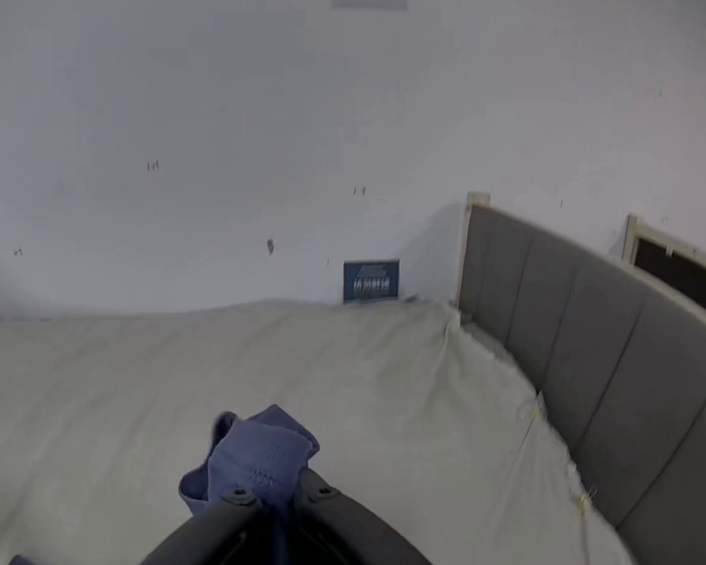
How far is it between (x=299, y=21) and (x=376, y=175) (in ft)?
1.696

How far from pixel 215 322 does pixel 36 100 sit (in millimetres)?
1012

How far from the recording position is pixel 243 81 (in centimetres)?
85.9

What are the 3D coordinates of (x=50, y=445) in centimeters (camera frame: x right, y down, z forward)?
(-54.5, 29.2, 41.2)

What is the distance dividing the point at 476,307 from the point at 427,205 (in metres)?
0.352

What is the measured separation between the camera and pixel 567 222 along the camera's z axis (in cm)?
115.1

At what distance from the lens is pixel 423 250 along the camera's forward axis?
1.113 m

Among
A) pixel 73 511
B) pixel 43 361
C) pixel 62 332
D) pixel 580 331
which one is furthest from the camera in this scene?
pixel 62 332

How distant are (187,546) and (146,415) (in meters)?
0.629

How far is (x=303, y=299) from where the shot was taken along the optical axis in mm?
1108

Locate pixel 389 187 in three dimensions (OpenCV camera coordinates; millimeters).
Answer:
(116, -287, 1032)

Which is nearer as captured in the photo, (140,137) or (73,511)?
(73,511)

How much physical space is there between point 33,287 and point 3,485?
949 mm

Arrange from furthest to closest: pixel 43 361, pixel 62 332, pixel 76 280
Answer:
pixel 76 280
pixel 62 332
pixel 43 361

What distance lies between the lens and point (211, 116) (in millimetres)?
878

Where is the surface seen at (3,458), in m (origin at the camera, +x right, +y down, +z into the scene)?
(-0.631, 0.313, 0.344)

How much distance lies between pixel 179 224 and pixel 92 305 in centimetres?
46.9

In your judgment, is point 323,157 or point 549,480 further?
point 323,157

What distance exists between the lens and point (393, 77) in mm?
919

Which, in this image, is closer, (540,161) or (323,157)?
(323,157)

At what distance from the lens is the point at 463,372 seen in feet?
2.277

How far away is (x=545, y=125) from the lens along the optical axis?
1021mm

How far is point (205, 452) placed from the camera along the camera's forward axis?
0.476m
